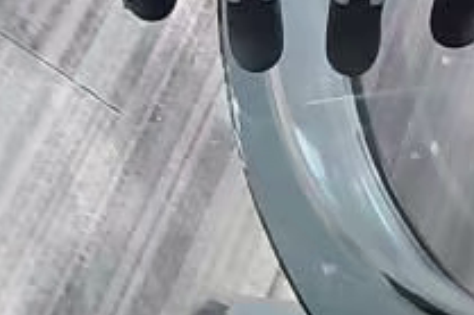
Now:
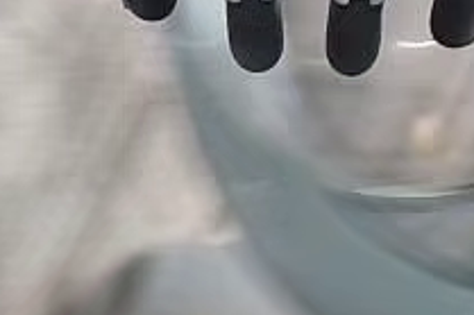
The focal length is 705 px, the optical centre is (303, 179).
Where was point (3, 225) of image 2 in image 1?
[70, 289]
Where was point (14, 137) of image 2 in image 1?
[80, 197]
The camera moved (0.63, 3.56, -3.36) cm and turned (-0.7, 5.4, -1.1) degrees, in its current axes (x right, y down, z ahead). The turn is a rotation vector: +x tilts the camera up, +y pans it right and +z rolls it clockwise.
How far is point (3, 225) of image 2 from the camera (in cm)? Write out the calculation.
Match in image 1: (70, 289)
Lens distortion: small
Corrected for the turn = (70, 289) rotated by (0.7, -5.4, 1.1) degrees = (-8, 279)
Parallax in y = 279 - 225 = 54 px
Pixels from centre = 279 - 179 = 100 px
Depth = (focal length * move down - pixels from centre * move ahead) / parallax = (705 * 3.56 - 100 * (-3.36)) / 54 = (2509.8 - (-336)) / 54 = 2845.8 / 54 = 52.7 cm
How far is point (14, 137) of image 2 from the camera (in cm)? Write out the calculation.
Match in image 1: (80, 197)
Lens distortion: small
Corrected for the turn = (80, 197) rotated by (0.7, -5.4, 1.1) degrees = (4, 184)
Parallax in y = 184 - 137 = 47 px
Pixels from centre = 184 - 179 = 5 px
Depth = (focal length * move down - pixels from centre * move ahead) / parallax = (705 * 3.56 - 5 * (-3.36)) / 47 = (2509.8 - (-16.8)) / 47 = 2526.6 / 47 = 53.8 cm
